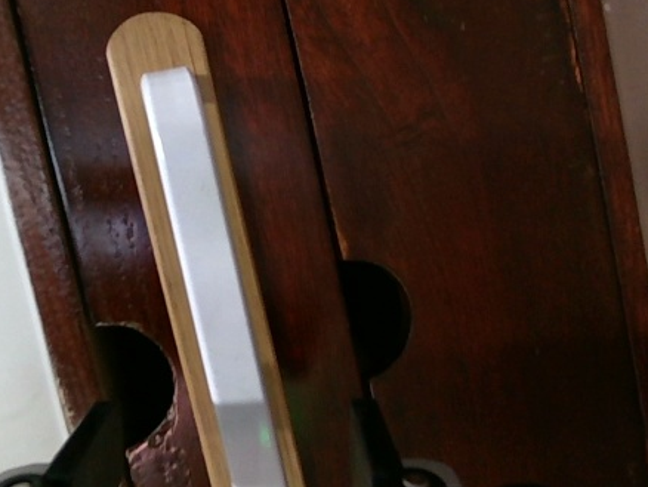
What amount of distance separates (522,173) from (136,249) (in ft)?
0.423

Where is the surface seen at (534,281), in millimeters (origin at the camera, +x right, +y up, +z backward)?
(71, -13, -204)

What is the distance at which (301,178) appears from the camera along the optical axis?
0.591 feet

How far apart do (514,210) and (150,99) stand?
12.5 centimetres

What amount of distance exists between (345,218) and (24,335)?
0.105m

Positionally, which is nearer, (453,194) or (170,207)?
(170,207)

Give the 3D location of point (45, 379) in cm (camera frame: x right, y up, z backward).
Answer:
(-8.5, -4.2, -17.0)

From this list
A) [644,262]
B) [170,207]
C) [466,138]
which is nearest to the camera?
[170,207]

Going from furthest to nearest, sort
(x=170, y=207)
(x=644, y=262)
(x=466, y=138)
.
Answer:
1. (x=644, y=262)
2. (x=466, y=138)
3. (x=170, y=207)

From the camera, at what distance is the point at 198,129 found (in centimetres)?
14.3

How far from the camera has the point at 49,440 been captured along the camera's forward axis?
0.172m

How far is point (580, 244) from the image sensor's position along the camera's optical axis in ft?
0.677

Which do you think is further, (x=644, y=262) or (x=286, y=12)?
(x=644, y=262)

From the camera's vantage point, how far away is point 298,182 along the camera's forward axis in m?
0.180

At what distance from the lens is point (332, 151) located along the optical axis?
0.181m

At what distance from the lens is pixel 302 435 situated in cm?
18.8

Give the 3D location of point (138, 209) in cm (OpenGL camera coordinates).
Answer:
(-5.7, 1.0, -17.1)

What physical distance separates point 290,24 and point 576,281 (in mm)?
131

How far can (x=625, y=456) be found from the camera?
0.726 ft

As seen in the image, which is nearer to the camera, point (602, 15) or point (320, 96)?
point (320, 96)

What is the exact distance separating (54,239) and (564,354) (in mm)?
174

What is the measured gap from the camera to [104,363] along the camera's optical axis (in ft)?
0.572

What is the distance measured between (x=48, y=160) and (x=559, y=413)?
19.1 cm
